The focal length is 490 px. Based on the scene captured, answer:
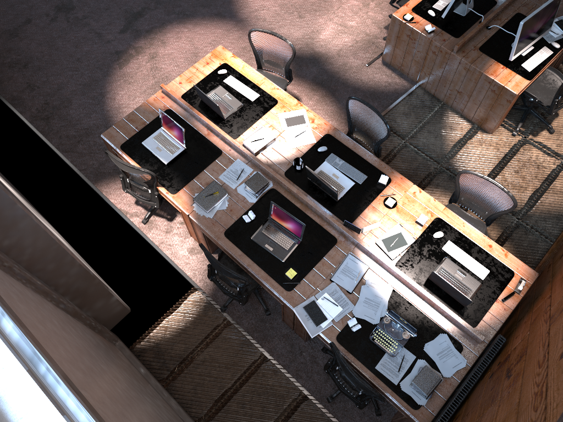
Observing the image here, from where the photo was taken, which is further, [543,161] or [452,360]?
[543,161]

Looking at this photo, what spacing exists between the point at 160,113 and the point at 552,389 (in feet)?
13.1

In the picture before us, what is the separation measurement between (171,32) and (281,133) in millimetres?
2804

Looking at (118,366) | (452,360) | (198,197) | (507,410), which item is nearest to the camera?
(507,410)

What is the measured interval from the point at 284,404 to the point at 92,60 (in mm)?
5014

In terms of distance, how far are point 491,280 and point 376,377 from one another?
1358 millimetres

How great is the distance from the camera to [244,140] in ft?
16.3

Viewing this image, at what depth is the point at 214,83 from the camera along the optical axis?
5.37 m

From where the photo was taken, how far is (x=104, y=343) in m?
4.16

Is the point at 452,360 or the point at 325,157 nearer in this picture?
the point at 452,360

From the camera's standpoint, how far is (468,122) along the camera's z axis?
6.03 m

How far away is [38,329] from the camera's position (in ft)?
7.79

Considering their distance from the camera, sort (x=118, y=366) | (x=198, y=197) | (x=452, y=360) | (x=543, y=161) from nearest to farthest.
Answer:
(x=118, y=366)
(x=452, y=360)
(x=198, y=197)
(x=543, y=161)

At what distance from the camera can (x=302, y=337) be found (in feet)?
15.6

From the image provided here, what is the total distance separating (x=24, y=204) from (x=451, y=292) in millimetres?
3367

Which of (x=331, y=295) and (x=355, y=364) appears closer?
(x=355, y=364)

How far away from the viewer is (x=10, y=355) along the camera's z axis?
1.70m

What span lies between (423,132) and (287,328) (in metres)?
2.92

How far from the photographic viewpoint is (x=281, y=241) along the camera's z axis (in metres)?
4.48

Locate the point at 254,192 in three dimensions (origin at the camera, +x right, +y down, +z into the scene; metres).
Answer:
(-0.26, -0.18, 4.64)

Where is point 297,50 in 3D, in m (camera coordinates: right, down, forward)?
(0.22, -2.16, 6.57)

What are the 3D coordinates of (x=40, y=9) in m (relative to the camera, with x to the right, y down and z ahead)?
(-3.44, -2.89, 6.98)

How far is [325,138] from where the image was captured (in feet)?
16.5
